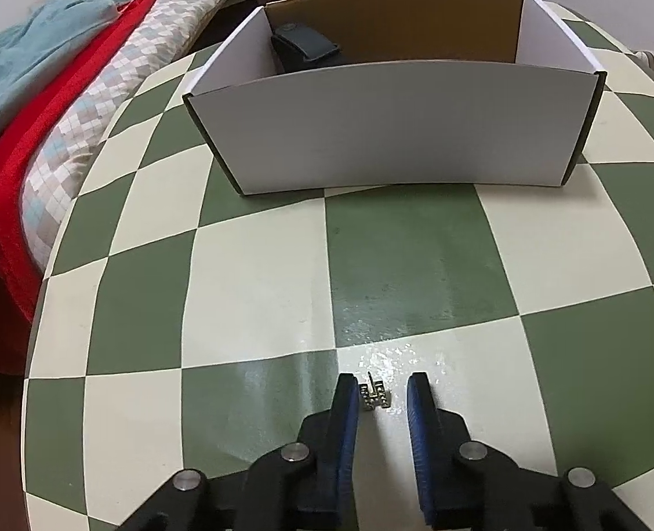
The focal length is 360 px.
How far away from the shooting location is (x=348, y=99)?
130 mm

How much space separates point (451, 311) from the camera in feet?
0.433

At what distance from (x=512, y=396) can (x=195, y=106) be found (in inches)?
6.90

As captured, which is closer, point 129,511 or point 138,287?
point 129,511

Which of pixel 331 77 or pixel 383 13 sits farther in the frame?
pixel 383 13

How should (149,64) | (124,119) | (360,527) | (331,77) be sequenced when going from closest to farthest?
(360,527) < (331,77) < (124,119) < (149,64)

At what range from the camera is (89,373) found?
161 mm

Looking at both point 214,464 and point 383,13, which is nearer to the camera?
point 214,464

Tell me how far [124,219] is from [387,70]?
0.631 feet

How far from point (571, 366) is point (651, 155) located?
0.527 ft

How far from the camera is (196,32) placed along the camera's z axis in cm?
62.1

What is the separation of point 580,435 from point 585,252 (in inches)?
3.20

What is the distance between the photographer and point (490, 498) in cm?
5.5

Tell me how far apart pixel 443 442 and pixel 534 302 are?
76mm

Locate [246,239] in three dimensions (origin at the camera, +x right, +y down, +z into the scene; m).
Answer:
(-0.041, -0.013, 0.176)

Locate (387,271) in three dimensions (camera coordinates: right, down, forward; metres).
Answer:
(0.025, 0.002, 0.148)

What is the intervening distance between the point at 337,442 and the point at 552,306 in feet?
0.331

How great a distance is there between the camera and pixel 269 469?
2.79 inches

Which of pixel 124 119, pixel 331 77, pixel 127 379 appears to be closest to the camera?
pixel 331 77

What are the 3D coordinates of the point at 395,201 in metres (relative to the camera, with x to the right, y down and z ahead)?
(0.032, -0.031, 0.165)

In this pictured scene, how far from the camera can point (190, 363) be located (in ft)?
0.487

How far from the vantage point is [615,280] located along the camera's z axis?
0.118m

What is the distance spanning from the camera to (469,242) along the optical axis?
0.145 m
